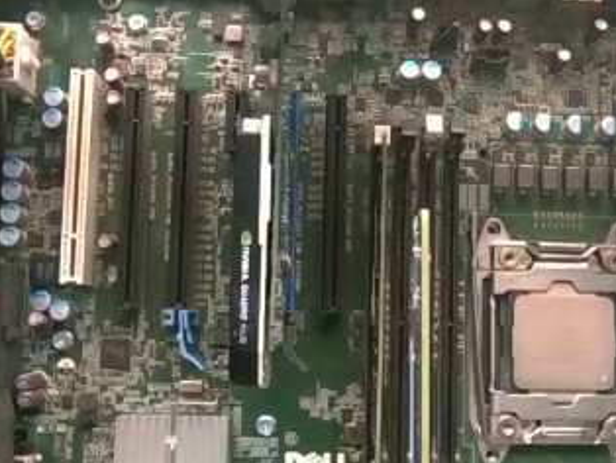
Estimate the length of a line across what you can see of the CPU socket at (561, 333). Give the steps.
Actual size ≈ 8.4 cm
Endpoints: (561, 244), (561, 446)
Size in the image = 446 − 244 = 202 px
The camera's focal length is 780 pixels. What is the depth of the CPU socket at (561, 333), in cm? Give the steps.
Distance from the camera = focal length × actual size ÷ size in the image = 780 × 8.4 ÷ 202 = 32.4 cm
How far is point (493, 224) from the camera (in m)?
0.331
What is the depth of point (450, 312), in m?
0.322
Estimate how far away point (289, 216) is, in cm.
30.9
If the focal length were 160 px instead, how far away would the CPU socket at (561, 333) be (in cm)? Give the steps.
Distance from the camera = focal length × actual size ÷ size in the image = 160 × 8.4 ÷ 202 = 6.7 cm
